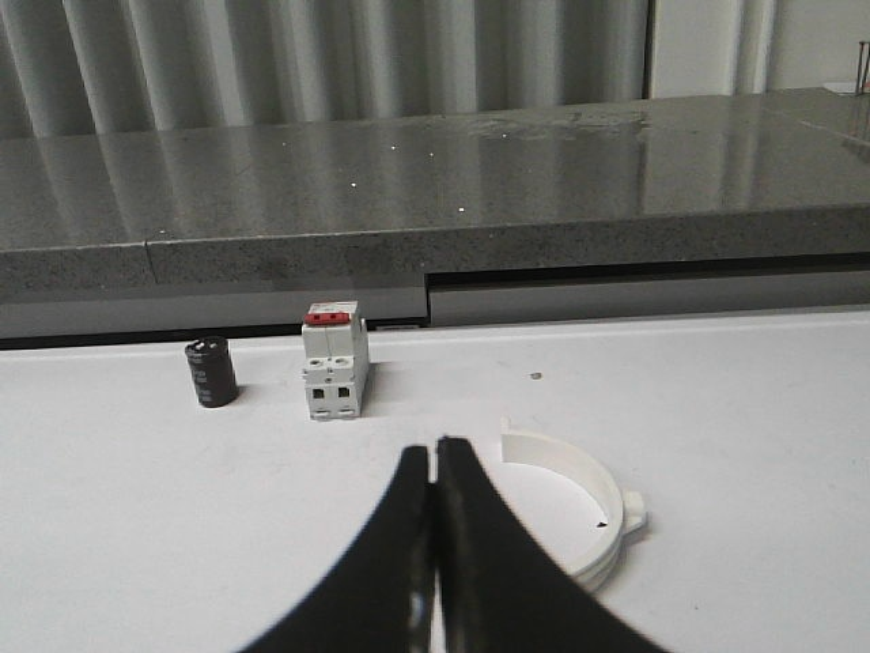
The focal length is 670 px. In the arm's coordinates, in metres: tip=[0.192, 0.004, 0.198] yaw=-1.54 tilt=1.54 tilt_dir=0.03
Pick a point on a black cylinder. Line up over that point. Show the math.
Black cylinder: pixel (210, 361)
Where the gripper would land: below the picture
Offset right in the picture: about -0.174 m
Offset up in the picture: about 0.344 m
Picture right, in the arm's axes = (cos(yaw), sin(yaw)) = (cos(-1.54), sin(-1.54)) = (0.031, -1.000)
Picture up, in the arm's axes = (-sin(yaw), cos(yaw)) = (1.000, 0.031)
Move = offset right * picture right + offset up * picture up = -0.174 * (0.031, -1.000) + 0.344 * (1.000, 0.031) = (0.339, 0.185) m
Goal = tip + move = (0.192, 0.004) + (0.339, 0.185) = (0.531, 0.189) m
Distance to move = sqrt(0.339^2 + 0.185^2) = 0.386 m
Already lined up (within 0.02 m)? 0.386 >= 0.02, so no
